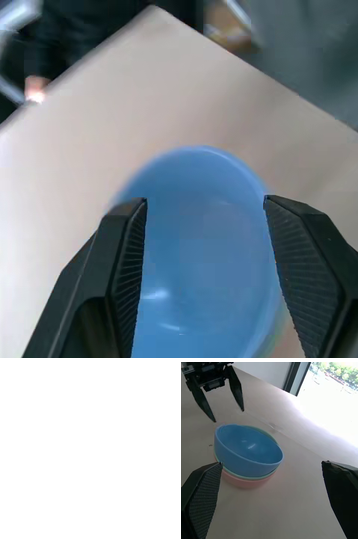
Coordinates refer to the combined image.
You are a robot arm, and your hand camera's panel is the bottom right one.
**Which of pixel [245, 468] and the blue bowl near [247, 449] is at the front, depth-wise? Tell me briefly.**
Pixel [245, 468].

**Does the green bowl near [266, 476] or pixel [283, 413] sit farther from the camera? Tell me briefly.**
Pixel [283, 413], by depth.

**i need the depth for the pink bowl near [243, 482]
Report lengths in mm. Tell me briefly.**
The pink bowl near [243, 482] sits about 249 mm away.

